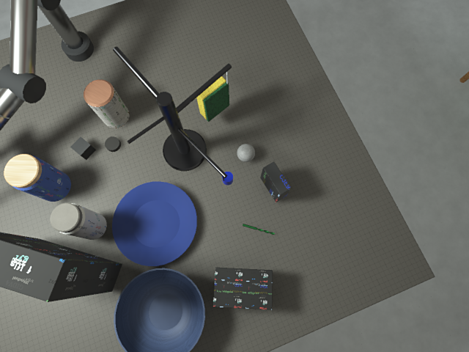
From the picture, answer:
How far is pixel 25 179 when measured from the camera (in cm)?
66.5

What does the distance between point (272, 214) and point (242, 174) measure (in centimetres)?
11.7

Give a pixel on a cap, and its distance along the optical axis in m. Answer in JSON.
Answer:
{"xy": [113, 144], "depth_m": 0.821}

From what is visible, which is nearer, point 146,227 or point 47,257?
point 47,257

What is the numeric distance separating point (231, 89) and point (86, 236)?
488 millimetres

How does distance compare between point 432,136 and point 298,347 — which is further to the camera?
point 432,136

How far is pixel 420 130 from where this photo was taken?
1668 mm

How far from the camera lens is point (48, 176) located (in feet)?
2.309

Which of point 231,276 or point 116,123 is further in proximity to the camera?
point 116,123

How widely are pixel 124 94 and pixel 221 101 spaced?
280 mm

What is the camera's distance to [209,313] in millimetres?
730

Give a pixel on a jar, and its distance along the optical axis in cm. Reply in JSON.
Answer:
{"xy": [37, 177], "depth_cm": 67.2}

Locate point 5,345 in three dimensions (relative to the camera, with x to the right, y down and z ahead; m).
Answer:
(-0.479, 0.355, 0.712)

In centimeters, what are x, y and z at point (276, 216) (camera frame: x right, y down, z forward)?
(9.7, 9.4, 78.6)

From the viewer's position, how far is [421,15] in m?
1.849

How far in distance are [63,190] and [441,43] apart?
1.947 m

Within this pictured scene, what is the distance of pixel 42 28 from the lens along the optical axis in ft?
3.032

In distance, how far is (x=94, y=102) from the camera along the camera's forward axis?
28.72 inches

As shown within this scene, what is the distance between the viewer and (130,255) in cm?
74.5
